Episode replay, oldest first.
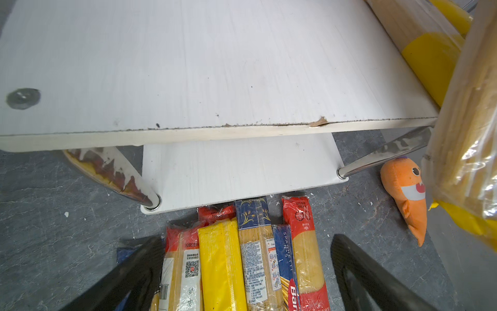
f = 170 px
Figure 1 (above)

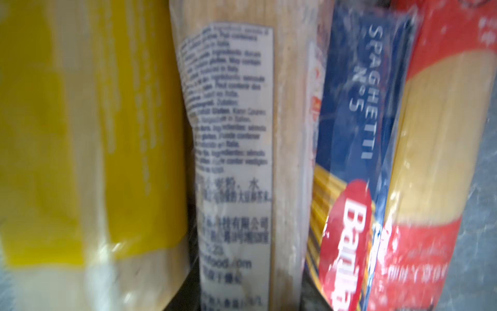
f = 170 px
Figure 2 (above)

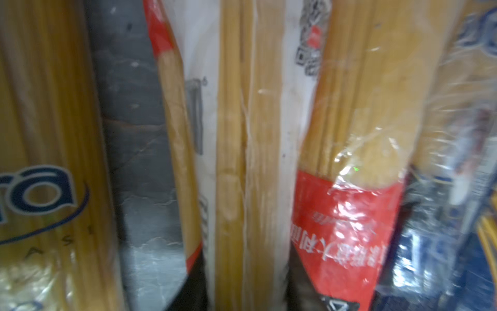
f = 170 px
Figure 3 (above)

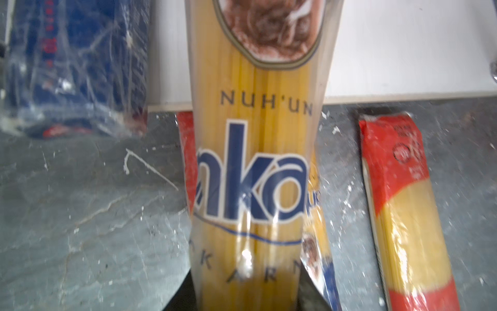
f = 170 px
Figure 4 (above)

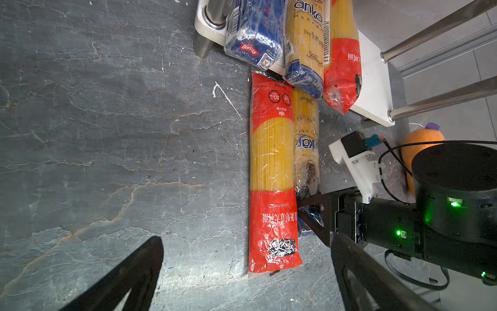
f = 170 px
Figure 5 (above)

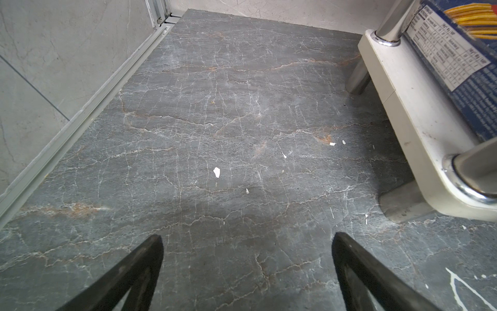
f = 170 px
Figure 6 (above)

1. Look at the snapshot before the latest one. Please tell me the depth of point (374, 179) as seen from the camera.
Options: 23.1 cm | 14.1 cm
23.1 cm
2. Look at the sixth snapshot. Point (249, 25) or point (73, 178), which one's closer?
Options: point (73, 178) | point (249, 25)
point (73, 178)
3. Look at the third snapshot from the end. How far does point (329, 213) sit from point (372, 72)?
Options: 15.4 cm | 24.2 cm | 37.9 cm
15.4 cm
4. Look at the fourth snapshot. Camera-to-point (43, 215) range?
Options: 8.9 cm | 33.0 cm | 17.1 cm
17.1 cm
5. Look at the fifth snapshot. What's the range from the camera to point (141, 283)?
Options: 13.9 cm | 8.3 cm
8.3 cm
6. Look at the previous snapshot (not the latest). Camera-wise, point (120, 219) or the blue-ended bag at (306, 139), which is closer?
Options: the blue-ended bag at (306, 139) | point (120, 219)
point (120, 219)
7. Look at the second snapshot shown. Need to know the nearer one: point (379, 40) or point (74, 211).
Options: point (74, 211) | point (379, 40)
point (74, 211)
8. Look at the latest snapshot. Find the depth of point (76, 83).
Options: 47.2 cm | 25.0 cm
25.0 cm
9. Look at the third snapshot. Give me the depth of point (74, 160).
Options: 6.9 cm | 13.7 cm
6.9 cm
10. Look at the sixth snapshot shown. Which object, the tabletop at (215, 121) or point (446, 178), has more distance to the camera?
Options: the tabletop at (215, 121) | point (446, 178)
the tabletop at (215, 121)
